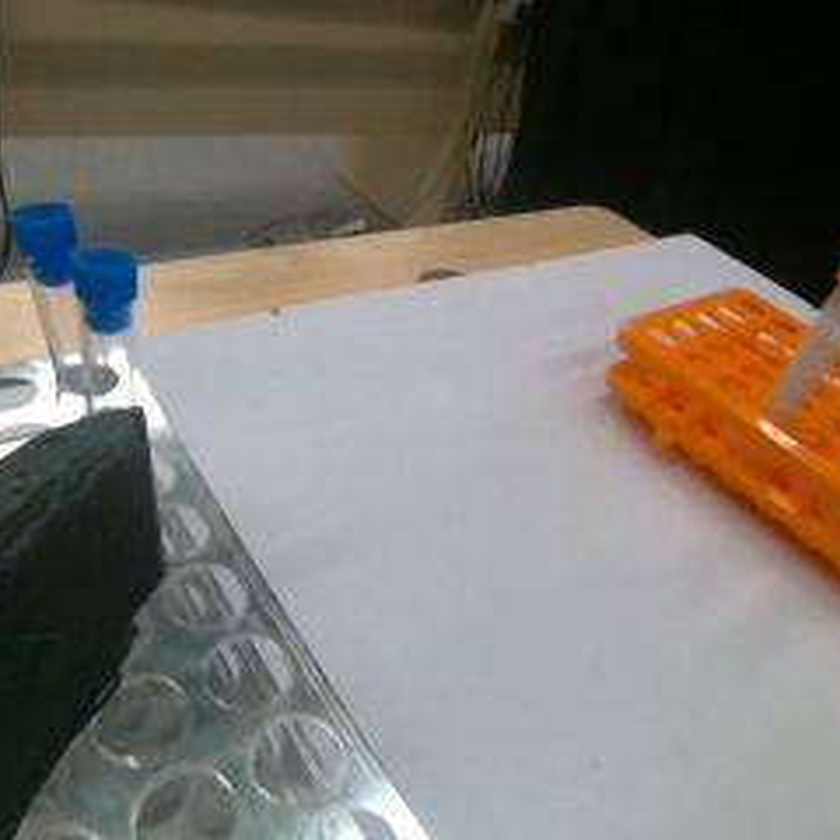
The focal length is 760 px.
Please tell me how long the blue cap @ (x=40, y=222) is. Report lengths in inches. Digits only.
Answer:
0.8
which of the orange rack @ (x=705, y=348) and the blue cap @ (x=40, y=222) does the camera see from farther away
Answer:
orange rack
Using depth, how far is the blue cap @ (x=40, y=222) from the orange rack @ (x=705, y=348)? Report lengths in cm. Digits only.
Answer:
30.9
